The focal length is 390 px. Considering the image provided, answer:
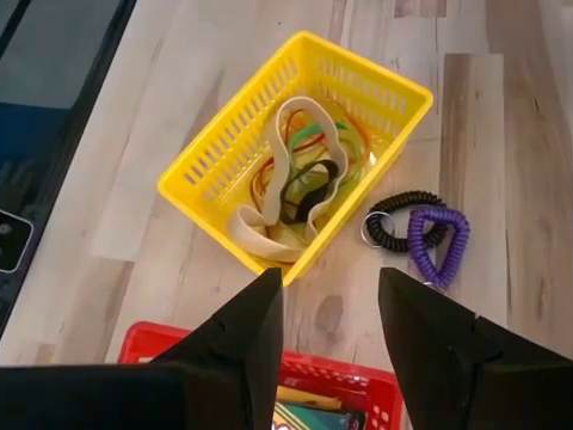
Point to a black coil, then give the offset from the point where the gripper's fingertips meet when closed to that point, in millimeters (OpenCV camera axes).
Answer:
(396,215), offset (63, -18, 161)

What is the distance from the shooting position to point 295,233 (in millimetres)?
270

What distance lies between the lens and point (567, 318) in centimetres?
22.5

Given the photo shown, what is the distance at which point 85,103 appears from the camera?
376 mm

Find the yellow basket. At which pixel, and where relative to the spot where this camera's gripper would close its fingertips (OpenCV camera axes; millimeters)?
(296, 161), offset (-7, -58, 182)

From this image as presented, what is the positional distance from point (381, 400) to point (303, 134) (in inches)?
7.52

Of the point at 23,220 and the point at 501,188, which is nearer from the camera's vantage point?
the point at 501,188

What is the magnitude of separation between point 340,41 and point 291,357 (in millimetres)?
268

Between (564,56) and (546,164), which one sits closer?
(546,164)

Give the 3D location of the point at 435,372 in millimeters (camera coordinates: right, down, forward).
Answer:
(28, 29, 71)

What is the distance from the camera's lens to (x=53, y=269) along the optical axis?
12.45 inches

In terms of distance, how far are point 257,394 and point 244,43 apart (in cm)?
35.0

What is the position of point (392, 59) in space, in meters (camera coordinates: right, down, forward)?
(0.089, -0.130, 0.320)

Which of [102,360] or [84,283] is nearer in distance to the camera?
[102,360]

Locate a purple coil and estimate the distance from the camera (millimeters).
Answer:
(438,229), 254 millimeters

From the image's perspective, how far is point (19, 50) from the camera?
5.742ft

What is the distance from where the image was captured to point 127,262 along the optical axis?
30.4cm

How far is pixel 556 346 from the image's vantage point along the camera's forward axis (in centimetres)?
22.1

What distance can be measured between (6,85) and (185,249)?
1.871 metres

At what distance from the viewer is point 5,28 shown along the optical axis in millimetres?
1838
